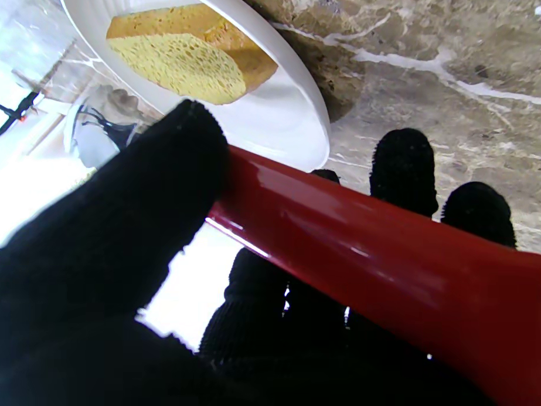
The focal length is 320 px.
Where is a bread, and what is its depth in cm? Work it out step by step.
Location: (178, 44)
Endpoints: (137, 13), (244, 93)
Span in the image = sqrt((244 - 137)^2 + (93 - 13)^2) = 134 px
Physical span ≈ 10.2 cm
Distance from the camera = focal length * physical span / span in the image = 320 * 10.2 / 134 = 24.4 cm
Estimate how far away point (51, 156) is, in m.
0.849
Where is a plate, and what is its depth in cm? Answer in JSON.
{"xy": [275, 120], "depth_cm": 30.6}
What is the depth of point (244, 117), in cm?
33.9
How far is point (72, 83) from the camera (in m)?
0.572
